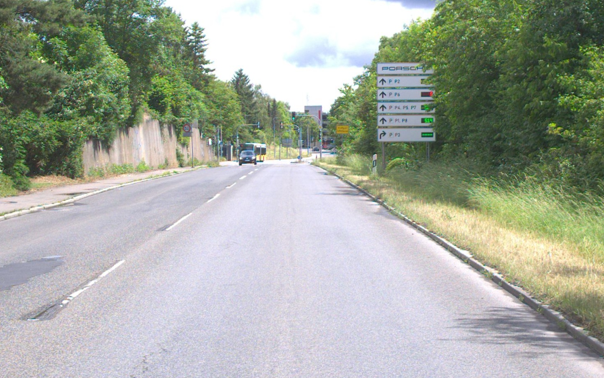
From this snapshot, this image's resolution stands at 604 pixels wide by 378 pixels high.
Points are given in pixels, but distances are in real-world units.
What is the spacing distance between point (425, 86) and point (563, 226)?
3781 cm

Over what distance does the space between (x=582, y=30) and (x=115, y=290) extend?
20304mm

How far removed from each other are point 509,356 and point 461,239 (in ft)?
33.9

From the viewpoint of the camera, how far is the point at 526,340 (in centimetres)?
1117

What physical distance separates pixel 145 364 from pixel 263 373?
88 centimetres

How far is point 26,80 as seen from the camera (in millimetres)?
44422

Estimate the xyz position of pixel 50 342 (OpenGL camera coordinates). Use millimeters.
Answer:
(-1893, -1148, -10736)

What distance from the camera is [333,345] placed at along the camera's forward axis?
10.8 metres

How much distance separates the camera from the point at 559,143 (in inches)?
1386

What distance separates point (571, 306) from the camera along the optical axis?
41.2 feet

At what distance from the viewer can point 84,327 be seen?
11583mm

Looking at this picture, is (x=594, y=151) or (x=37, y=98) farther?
(x=37, y=98)

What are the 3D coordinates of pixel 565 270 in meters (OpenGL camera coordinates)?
(2.81, -0.86, -15.18)

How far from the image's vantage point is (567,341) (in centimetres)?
1122

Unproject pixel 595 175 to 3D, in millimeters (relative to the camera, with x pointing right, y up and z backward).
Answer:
(5807, 264, -28224)

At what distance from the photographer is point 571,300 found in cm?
1279

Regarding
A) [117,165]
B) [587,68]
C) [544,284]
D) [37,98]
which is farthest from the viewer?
[117,165]

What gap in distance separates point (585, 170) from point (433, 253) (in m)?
10.1

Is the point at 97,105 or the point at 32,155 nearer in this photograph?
the point at 32,155

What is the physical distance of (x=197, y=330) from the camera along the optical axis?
1165 cm

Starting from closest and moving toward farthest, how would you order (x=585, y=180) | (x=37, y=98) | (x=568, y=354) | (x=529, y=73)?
(x=568, y=354) < (x=585, y=180) < (x=529, y=73) < (x=37, y=98)

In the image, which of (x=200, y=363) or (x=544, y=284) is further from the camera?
(x=544, y=284)

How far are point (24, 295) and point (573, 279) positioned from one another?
5499mm
